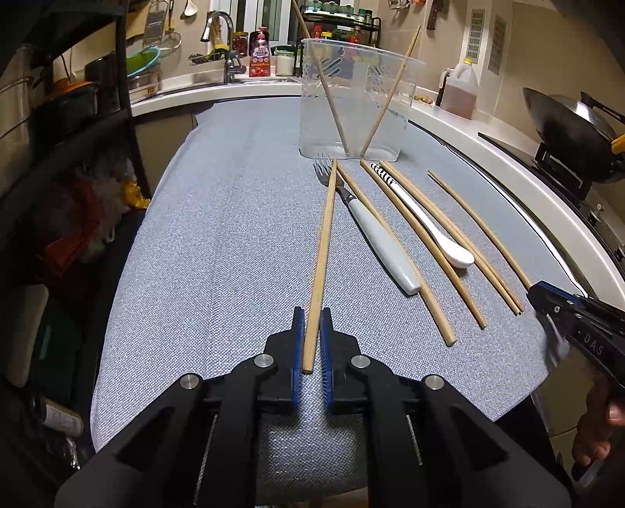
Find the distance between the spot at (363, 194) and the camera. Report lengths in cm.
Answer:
22.8 centimetres
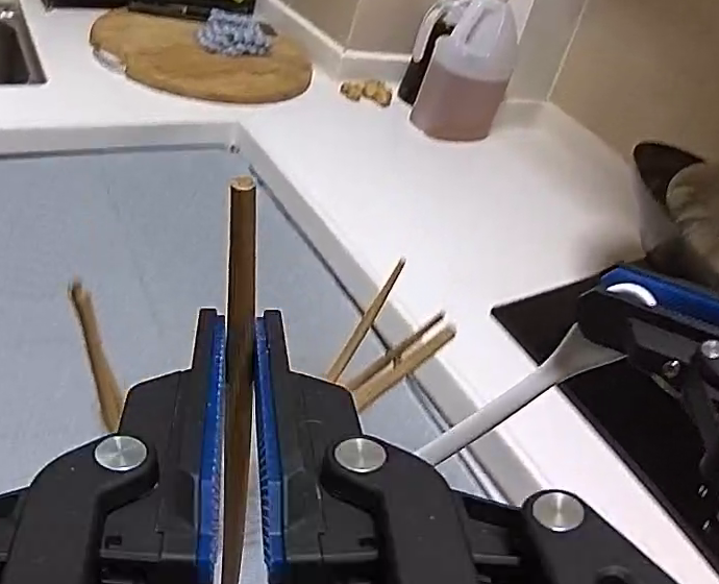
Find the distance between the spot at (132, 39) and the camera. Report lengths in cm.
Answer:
85.2 centimetres
